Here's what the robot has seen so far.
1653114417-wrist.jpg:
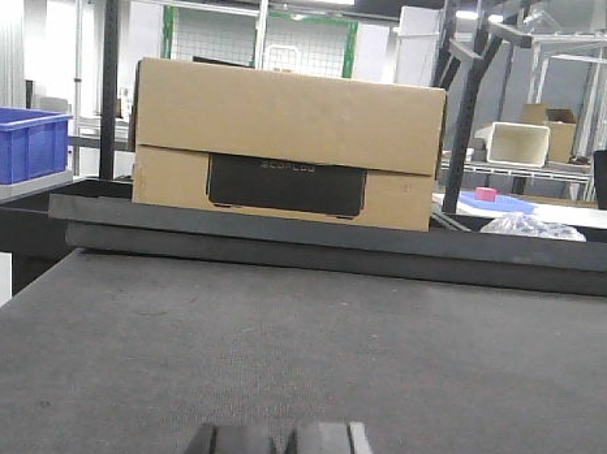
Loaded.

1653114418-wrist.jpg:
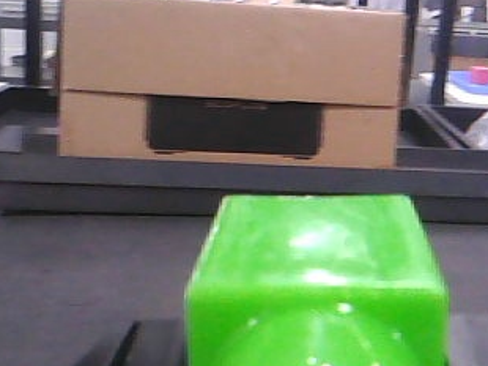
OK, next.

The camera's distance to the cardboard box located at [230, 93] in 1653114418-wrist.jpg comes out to 100 cm.
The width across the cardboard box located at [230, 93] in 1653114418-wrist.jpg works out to 20 cm.
